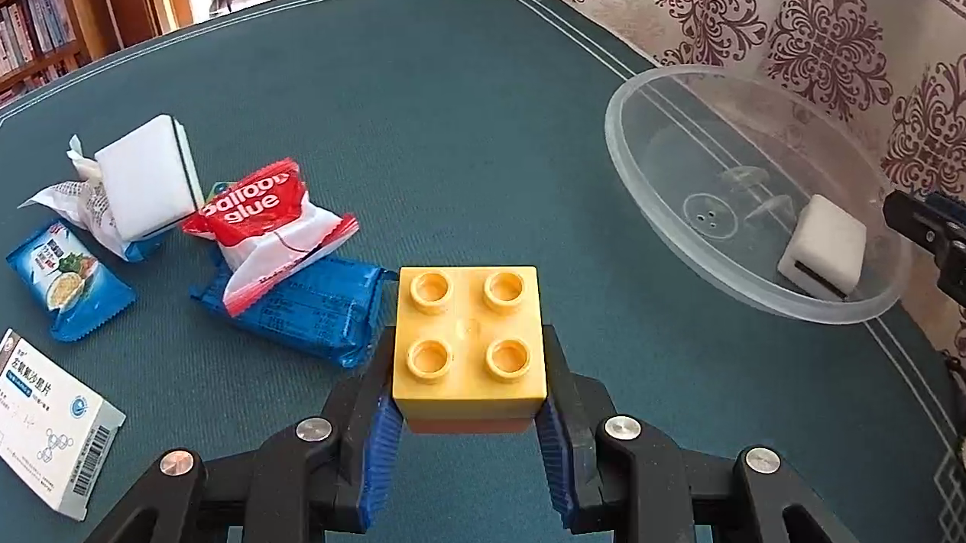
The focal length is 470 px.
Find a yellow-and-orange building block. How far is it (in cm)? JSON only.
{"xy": [467, 357], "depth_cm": 9.1}
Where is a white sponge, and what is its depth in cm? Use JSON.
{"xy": [823, 257], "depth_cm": 20.4}
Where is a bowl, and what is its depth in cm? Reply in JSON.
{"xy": [721, 157], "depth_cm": 29.8}
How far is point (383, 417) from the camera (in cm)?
8.4
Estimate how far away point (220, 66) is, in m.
0.369
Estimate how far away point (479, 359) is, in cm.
9.1
